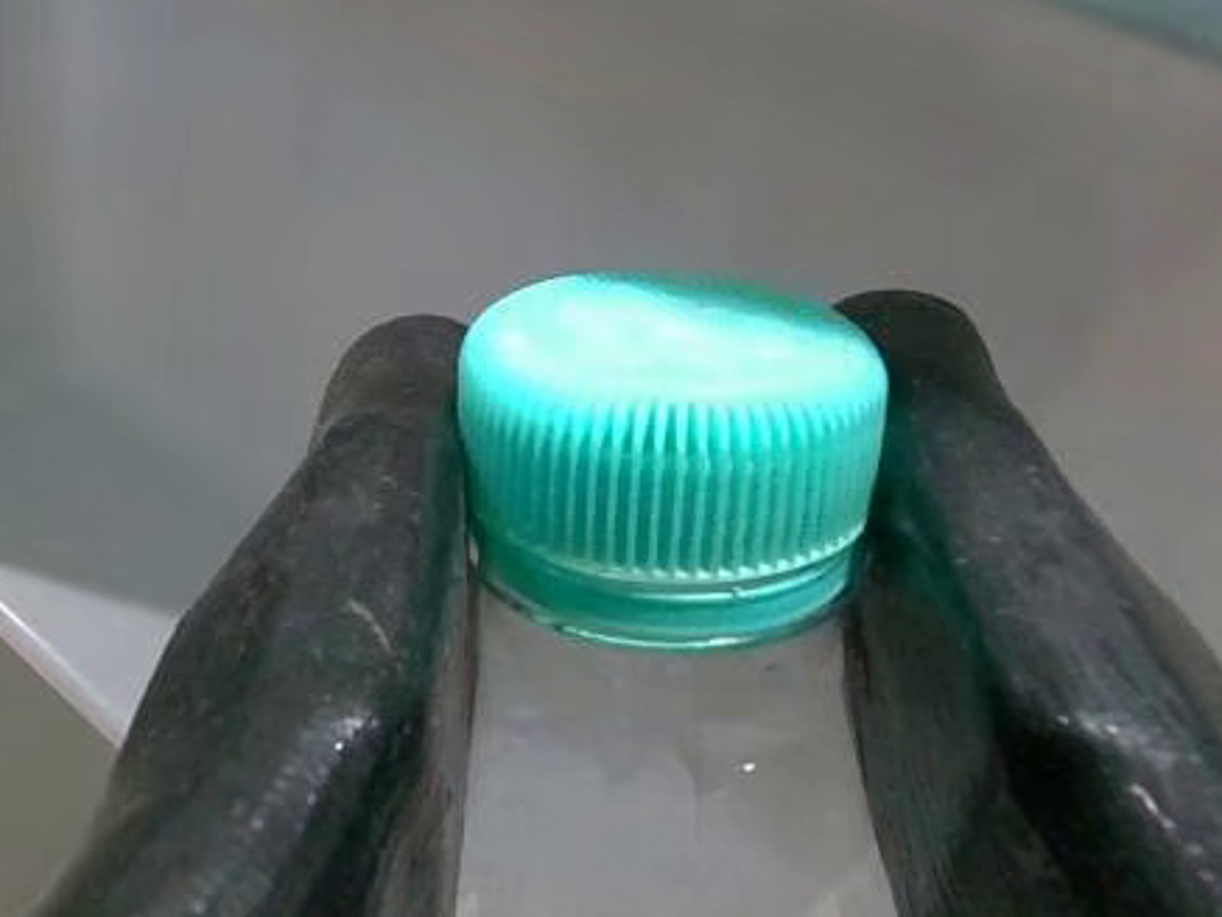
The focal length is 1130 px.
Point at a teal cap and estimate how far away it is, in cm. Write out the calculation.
Location: (672, 431)
Opposite edges: (468, 461), (876, 461)
Size in the image = 876 - 468 = 408 px
Actual size: about 2.6 cm
Depth = focal length * actual size / size in the image = 1130 * 2.6 / 408 = 7.2 cm
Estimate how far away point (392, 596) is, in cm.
6.1
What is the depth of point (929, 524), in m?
0.066
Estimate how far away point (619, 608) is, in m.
0.071
